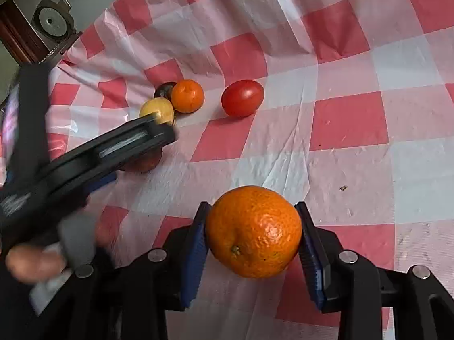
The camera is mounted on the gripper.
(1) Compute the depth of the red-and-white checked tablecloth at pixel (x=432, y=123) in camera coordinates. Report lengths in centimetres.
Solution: The red-and-white checked tablecloth at pixel (x=432, y=123) appears at a camera distance of 13.2 cm.
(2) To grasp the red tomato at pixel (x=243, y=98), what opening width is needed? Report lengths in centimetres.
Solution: The physical width of the red tomato at pixel (x=243, y=98) comes out to 4.1 cm.
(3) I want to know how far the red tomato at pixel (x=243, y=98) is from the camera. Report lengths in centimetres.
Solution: The distance between the lens and the red tomato at pixel (x=243, y=98) is 21.3 cm.
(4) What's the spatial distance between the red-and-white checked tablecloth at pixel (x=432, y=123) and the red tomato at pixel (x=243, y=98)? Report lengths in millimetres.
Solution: The 3D distance between the red-and-white checked tablecloth at pixel (x=432, y=123) and the red tomato at pixel (x=243, y=98) comes to 153 mm.
